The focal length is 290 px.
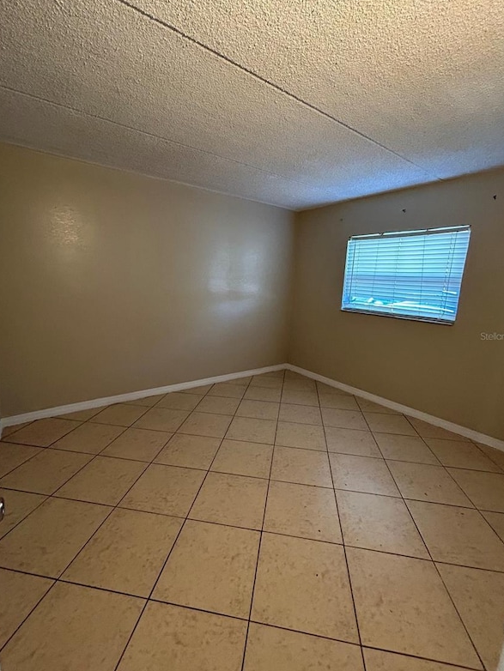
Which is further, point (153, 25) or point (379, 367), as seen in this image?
point (379, 367)

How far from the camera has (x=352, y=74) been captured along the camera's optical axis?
1284 millimetres

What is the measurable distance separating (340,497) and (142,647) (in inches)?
48.8

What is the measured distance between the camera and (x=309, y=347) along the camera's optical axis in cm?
395

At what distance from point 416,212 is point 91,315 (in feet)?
10.7

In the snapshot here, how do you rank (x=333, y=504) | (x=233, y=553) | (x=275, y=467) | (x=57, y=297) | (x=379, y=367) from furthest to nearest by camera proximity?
(x=379, y=367)
(x=57, y=297)
(x=275, y=467)
(x=333, y=504)
(x=233, y=553)

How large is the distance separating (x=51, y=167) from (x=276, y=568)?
3.19 meters

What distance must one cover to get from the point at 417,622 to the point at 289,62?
238cm

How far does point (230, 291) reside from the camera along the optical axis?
3541 mm

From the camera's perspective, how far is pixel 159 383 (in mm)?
3245

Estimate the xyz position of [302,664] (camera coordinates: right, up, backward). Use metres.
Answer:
(0.18, -1.16, -1.00)

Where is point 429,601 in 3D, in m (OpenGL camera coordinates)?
(0.76, -1.14, -1.23)

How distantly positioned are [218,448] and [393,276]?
7.99ft

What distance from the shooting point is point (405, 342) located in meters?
2.93

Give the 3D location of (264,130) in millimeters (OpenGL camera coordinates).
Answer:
(75, 1285, -1791)

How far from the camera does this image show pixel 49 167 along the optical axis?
7.58 ft

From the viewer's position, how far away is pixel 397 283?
2.98 metres

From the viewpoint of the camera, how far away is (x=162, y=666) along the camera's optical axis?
984mm

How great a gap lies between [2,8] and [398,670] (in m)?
2.71

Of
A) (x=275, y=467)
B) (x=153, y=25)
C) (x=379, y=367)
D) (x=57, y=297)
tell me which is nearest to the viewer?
(x=153, y=25)

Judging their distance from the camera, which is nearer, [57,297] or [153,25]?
[153,25]

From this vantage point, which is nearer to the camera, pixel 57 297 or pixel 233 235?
pixel 57 297

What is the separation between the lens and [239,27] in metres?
1.06
